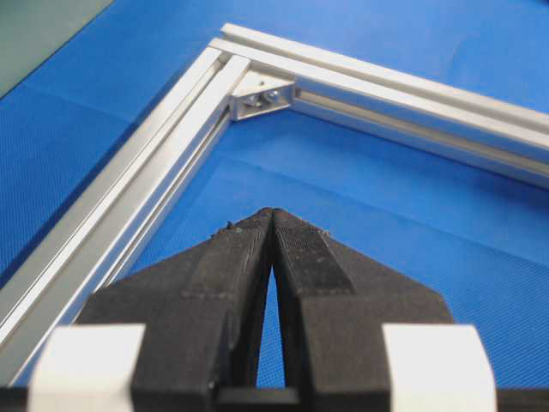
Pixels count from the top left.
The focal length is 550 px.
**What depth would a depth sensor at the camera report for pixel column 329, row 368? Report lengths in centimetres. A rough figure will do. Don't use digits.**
Six centimetres.

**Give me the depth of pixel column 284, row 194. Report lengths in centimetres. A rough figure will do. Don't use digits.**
Twenty-eight centimetres.

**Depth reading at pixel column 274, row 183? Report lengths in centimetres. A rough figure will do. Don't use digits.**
Twenty-eight centimetres.

